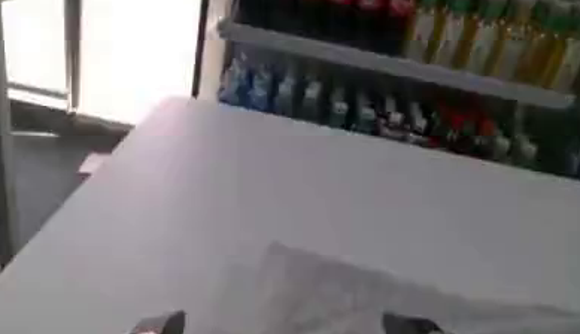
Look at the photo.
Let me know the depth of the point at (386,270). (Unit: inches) Roughly 13.0 inches
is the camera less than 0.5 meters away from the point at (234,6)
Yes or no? No
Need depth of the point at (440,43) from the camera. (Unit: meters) Roughly 1.237 meters
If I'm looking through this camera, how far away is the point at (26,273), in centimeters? Roughly 25.6 centimeters
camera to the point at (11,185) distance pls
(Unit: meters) Roughly 1.037 meters
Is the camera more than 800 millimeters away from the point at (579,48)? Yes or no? Yes
